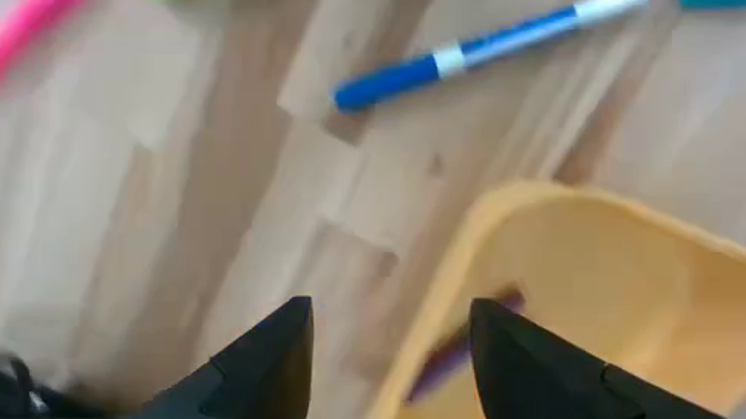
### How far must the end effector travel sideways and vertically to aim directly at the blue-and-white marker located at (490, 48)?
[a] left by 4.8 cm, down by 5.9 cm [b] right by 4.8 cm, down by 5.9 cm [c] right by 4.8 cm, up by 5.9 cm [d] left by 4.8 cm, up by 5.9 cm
[c]

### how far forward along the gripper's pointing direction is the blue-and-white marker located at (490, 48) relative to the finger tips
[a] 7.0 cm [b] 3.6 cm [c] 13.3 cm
[c]

